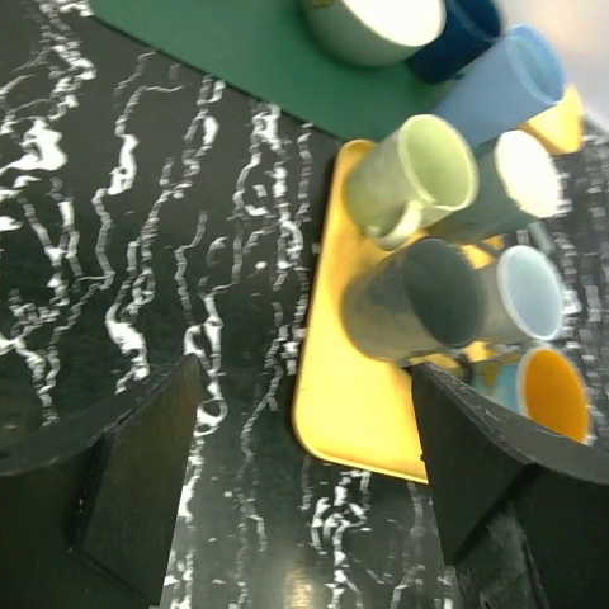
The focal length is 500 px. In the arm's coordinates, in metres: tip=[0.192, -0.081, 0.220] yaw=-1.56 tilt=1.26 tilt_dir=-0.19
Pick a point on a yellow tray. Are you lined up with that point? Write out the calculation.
Yellow tray: at (354, 415)
Where the gripper would land if it went straight down: (139, 428)
Gap right in the picture ≈ 0.169 m
Gap up in the picture ≈ 0.021 m
Picture right, in the arm's axes = (cos(yaw), sin(yaw)) = (cos(-1.56), sin(-1.56)) = (0.011, -1.000)
Picture up, in the arm's axes = (-sin(yaw), cos(yaw)) = (1.000, 0.011)
Move = gap right × picture right + gap up × picture up = 0.169 × (0.011, -1.000) + 0.021 × (1.000, 0.011) = (0.023, -0.169) m
Target = tip + move = (0.192, -0.081) + (0.023, -0.169) = (0.215, -0.250) m
Distance to move = √(0.023² + (-0.169)²) = 0.171 m
Lined up (within 0.02 m)? 0.171 ≥ 0.02, so no
